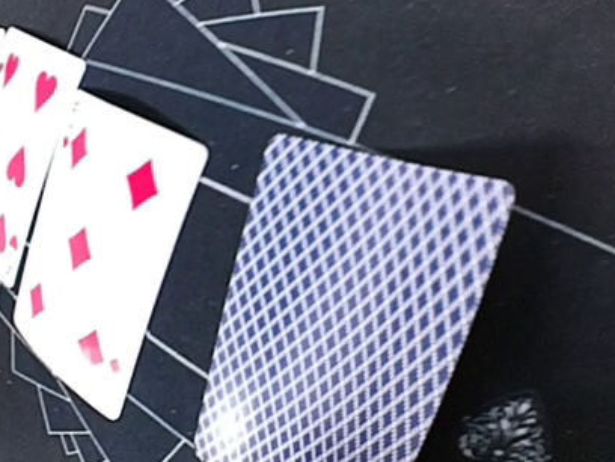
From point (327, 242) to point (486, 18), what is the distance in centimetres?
5.7

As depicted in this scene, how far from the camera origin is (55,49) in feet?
0.511

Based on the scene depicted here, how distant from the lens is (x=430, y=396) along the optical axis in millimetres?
85

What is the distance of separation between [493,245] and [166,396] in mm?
94

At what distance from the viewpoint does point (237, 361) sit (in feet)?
0.381

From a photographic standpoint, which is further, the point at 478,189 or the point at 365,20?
the point at 365,20

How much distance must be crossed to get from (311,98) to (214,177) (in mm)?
31

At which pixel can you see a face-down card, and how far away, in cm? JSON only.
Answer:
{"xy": [353, 364], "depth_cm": 9.6}

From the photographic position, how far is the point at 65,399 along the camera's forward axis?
5.90 inches

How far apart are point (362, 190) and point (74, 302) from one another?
98 mm

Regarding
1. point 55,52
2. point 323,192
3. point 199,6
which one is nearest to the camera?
point 323,192

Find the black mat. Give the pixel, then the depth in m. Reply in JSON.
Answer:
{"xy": [611, 79], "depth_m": 0.085}

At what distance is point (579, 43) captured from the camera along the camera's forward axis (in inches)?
3.45

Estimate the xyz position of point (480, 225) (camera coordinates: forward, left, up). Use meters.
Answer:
(0.083, -0.029, 0.001)

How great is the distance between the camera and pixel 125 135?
136 millimetres

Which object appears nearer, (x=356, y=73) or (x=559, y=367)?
(x=559, y=367)

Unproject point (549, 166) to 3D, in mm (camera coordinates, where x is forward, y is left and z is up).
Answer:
(90, -46, 13)

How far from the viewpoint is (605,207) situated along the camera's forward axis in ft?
0.280

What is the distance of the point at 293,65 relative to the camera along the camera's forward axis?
0.379 feet
